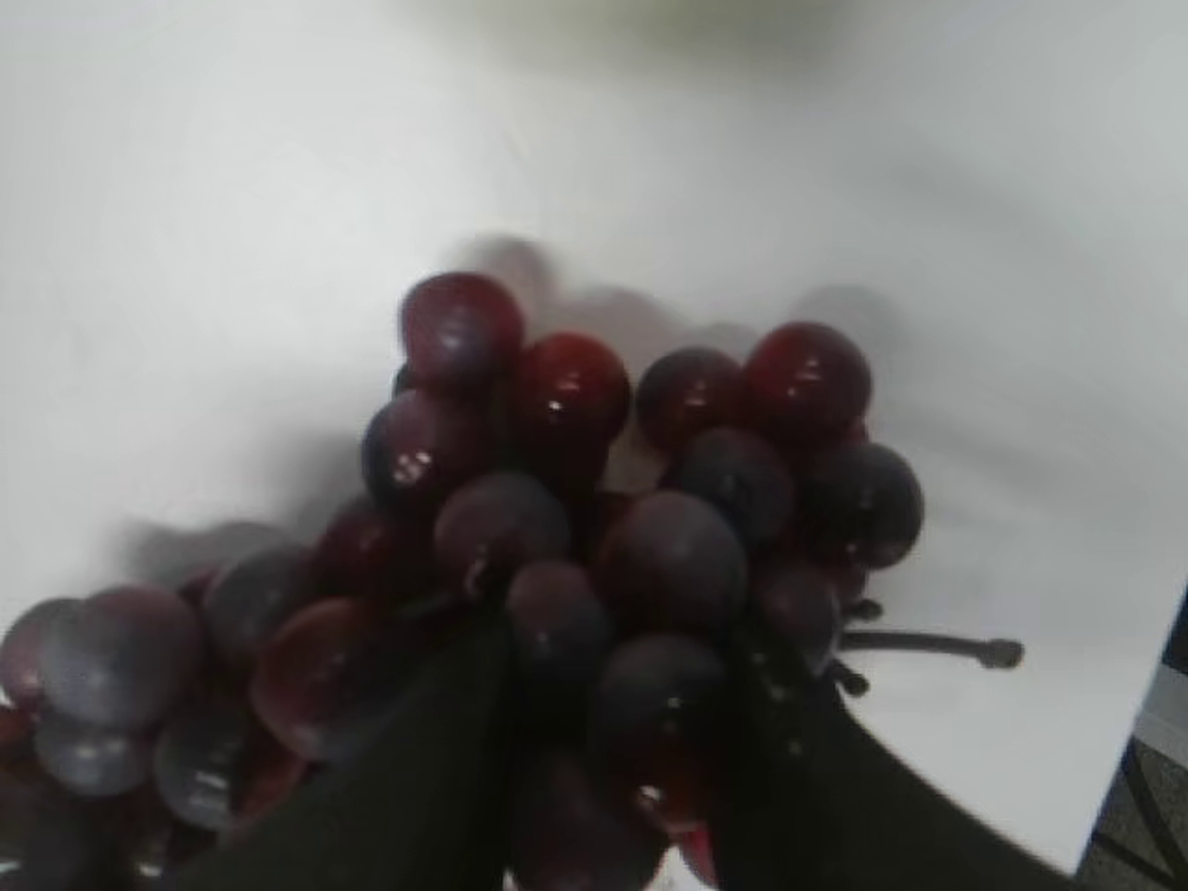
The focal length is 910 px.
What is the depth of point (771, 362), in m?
0.12
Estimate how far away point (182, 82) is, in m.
0.15
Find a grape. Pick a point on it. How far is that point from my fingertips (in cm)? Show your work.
Where the fingertips would meet: pixel (615, 666), depth ≈ 12.0 cm
Grape: pixel (121, 654), depth ≈ 12.5 cm
Forward = object depth - fingertip depth = 12.5 - 12.0 = 0.5 cm
Right of the fingertips ≈ -6.7 cm
Down from the fingertips ≈ -0.1 cm
Total distance = sqrt(forward^2 + right^2 + down^2) = sqrt(0.5^2 + (-6.7)^2 + (-0.1)^2) = 6.7 cm
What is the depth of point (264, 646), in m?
0.13
